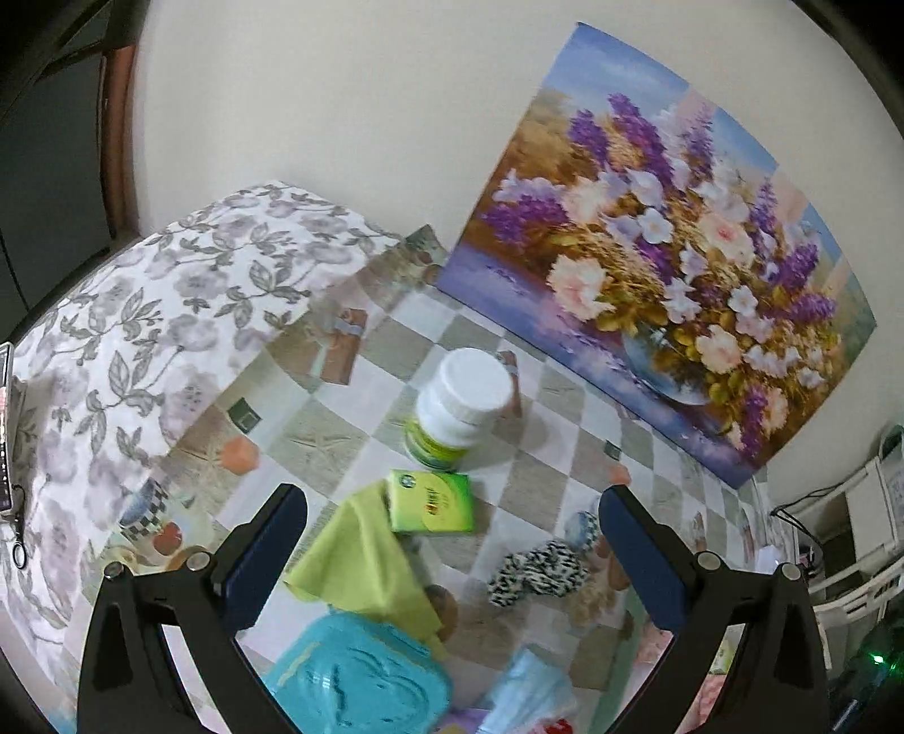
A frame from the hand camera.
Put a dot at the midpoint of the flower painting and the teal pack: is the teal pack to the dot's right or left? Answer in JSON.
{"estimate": "left"}
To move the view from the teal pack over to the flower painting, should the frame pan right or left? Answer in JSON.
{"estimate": "right"}
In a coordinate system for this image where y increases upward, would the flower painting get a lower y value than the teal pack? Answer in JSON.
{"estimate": "no"}
